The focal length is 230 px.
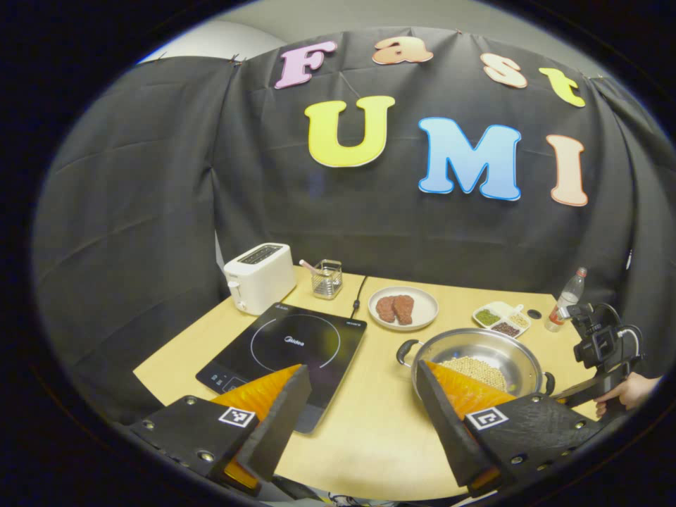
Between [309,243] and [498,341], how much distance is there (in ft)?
2.64

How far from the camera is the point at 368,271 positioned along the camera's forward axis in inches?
35.82

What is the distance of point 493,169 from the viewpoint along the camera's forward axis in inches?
22.96

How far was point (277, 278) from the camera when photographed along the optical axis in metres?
0.71

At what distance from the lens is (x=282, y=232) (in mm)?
987

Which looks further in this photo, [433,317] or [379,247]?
[379,247]

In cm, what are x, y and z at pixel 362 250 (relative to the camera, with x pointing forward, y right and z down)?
(88.5, 9.5, -1.4)

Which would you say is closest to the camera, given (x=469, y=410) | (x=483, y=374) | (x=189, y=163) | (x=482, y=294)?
(x=469, y=410)

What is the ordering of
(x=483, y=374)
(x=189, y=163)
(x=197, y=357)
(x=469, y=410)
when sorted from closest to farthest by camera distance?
1. (x=469, y=410)
2. (x=483, y=374)
3. (x=197, y=357)
4. (x=189, y=163)

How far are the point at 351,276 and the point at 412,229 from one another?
0.31m

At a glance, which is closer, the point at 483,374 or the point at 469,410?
the point at 469,410

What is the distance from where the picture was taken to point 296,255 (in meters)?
1.01

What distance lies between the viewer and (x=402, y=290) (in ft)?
2.39

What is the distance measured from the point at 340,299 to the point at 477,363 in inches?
18.98

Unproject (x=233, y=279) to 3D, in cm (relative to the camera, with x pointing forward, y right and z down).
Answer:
(61.6, -31.3, 8.3)

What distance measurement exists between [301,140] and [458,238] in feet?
2.46

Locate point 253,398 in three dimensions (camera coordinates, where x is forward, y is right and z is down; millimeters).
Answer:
(95, -51, 91)

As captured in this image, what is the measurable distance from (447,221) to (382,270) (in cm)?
33.7

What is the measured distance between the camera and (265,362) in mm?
422

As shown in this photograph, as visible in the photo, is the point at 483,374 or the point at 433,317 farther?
the point at 433,317

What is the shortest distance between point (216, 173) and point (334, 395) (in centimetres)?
120.9

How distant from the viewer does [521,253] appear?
2.114 ft

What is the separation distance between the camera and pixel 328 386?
1.186 feet
